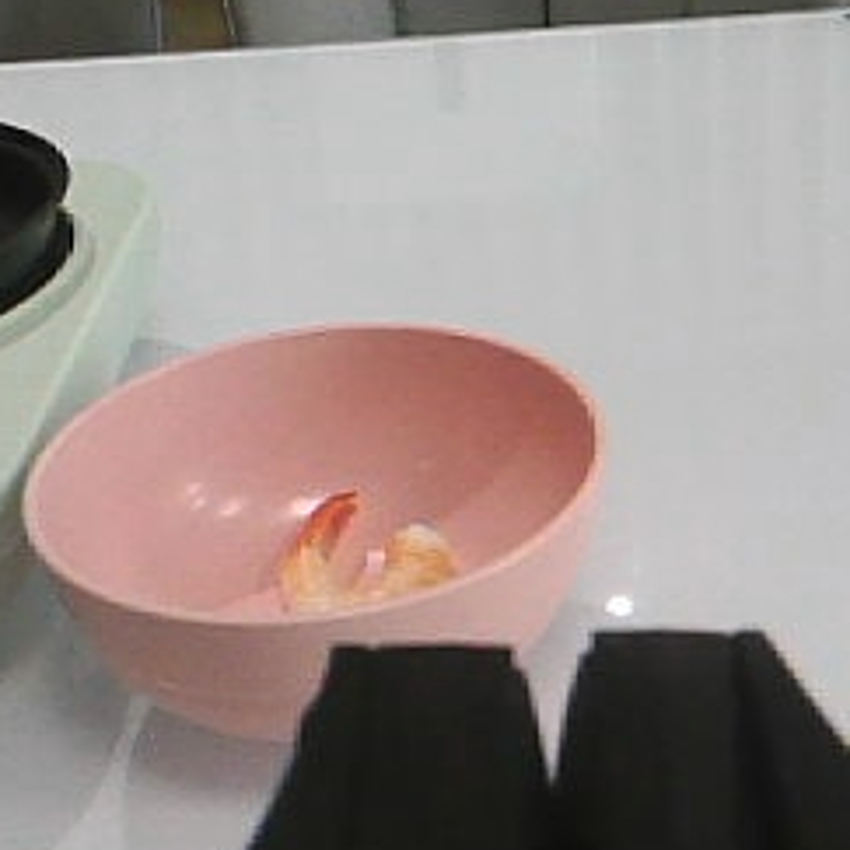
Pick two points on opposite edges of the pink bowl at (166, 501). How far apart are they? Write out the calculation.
Real size ≈ 12.8 cm
Opposite edges: (72, 609), (592, 412)
Size in the image = sqrt((592 - 72)^2 + (609 - 412)^2) = 556 px
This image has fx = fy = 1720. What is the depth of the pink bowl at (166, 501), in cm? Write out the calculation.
Depth = focal length * real size / size in the image = 1720 * 12.8 / 556 = 39.6 cm
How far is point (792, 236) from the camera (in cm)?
63.8
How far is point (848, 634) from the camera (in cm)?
41.8
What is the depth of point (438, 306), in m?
0.604
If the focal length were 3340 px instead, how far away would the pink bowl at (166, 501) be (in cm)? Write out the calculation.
Depth = focal length * real size / size in the image = 3340 * 12.8 / 556 = 76.9 cm
